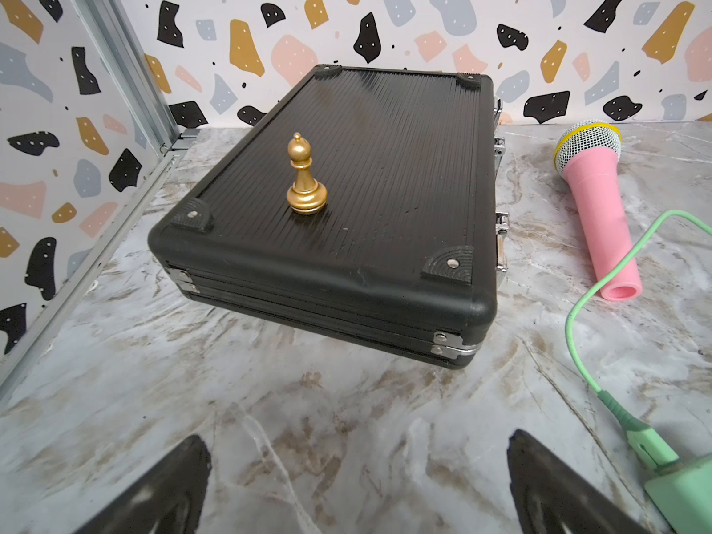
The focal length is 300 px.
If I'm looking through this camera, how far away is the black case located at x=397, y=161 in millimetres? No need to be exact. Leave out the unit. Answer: 224
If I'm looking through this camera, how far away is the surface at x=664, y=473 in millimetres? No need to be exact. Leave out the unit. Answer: 138
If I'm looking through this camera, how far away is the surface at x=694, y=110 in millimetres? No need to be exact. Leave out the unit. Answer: 402
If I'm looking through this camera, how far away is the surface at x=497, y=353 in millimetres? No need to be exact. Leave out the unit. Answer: 190
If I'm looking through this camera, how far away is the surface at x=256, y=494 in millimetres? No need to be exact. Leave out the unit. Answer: 149
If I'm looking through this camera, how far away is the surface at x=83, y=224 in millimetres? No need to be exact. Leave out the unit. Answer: 326
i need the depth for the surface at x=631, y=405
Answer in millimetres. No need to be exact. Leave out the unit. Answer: 167
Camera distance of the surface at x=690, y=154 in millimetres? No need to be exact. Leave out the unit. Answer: 324
